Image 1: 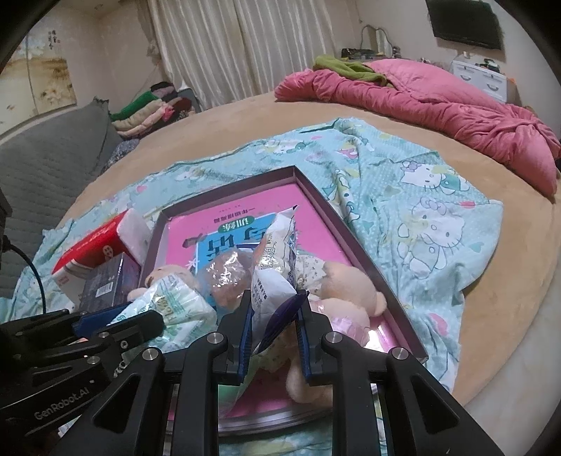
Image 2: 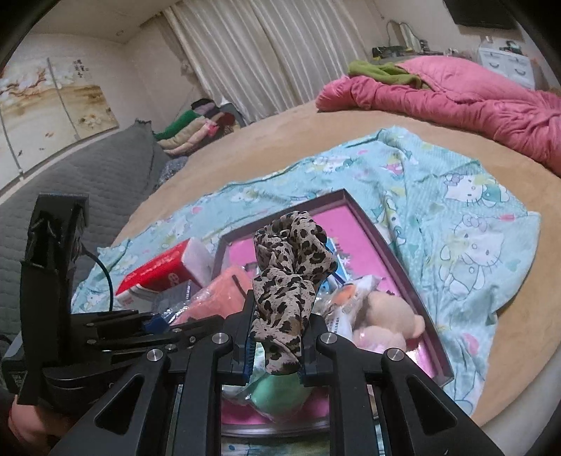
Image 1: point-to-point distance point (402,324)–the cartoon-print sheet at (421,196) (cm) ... 19.7
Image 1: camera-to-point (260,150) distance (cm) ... 47.9
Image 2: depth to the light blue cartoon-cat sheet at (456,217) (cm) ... 21.6
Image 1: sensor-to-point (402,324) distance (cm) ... 12.9
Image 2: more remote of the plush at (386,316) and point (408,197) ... point (408,197)
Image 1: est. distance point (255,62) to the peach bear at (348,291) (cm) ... 293.8
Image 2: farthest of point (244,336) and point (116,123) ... point (116,123)
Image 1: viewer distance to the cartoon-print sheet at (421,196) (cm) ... 24.4
